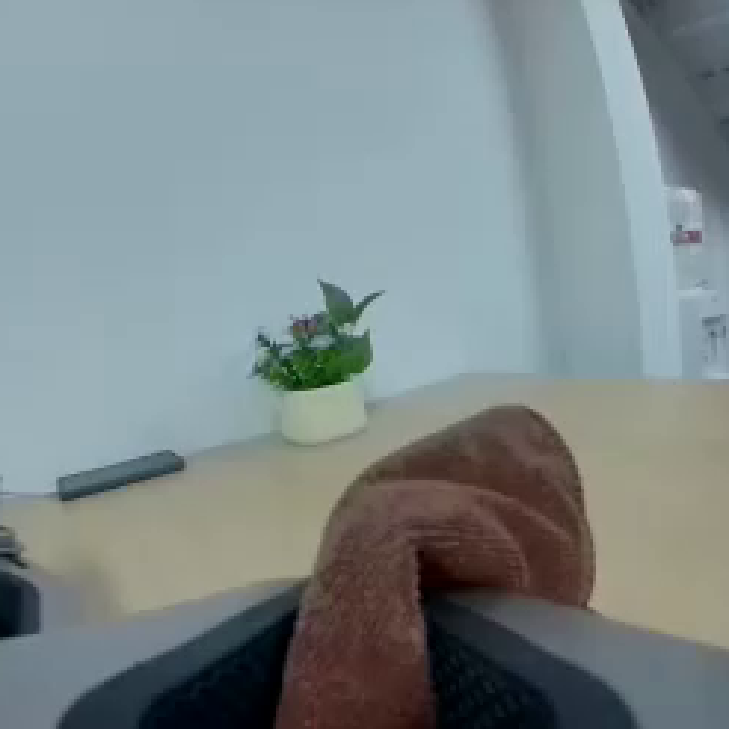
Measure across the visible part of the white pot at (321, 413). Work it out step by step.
True size: about 13.3 cm
Edges: (276, 423), (366, 403)
Size in the image = sqrt((366 - 276)^2 + (423 - 403)^2) = 92 px
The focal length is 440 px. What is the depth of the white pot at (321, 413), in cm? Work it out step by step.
Depth = focal length * true size / size in the image = 440 * 13.3 / 92 = 63.6 cm
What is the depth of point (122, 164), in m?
0.589
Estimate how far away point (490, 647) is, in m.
0.068
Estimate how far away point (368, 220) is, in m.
0.876
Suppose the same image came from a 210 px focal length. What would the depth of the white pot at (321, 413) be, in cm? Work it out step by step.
Depth = focal length * true size / size in the image = 210 * 13.3 / 92 = 30.4 cm
